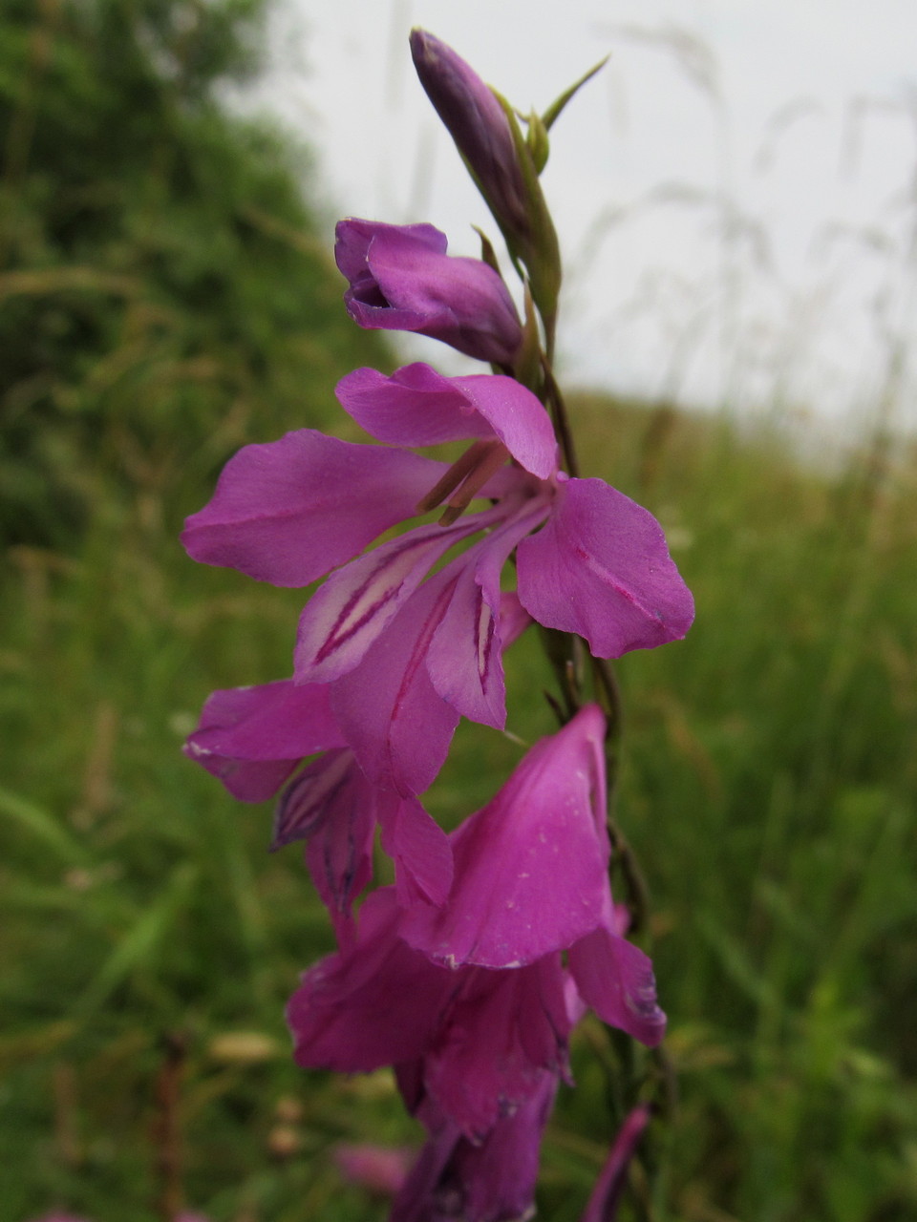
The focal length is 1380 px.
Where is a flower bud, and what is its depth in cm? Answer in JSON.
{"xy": [475, 130], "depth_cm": 11.3}
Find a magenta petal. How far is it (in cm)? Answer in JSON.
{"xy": [305, 505], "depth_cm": 11.1}
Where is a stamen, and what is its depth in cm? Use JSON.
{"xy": [465, 479], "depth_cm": 11.3}
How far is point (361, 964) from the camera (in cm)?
11.4
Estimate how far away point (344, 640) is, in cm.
10.6
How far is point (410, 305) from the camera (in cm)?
10.4
